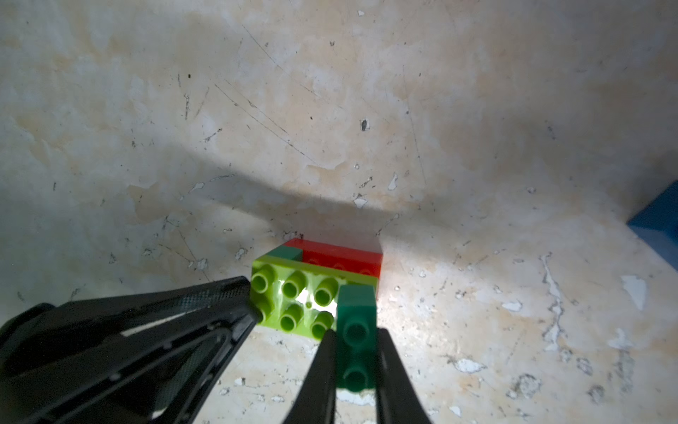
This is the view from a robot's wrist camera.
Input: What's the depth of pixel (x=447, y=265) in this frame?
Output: 5.8in
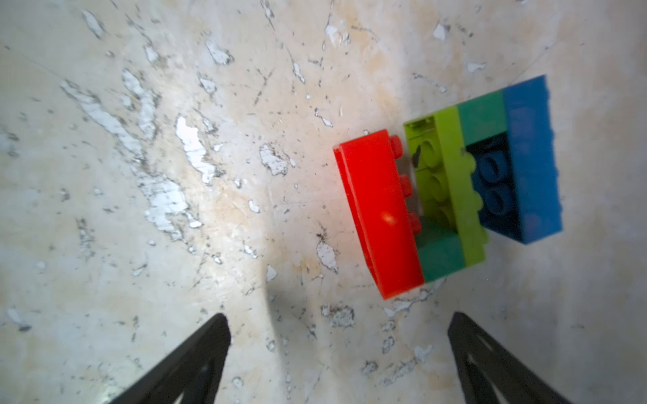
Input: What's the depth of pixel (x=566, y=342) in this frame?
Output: 6.0in
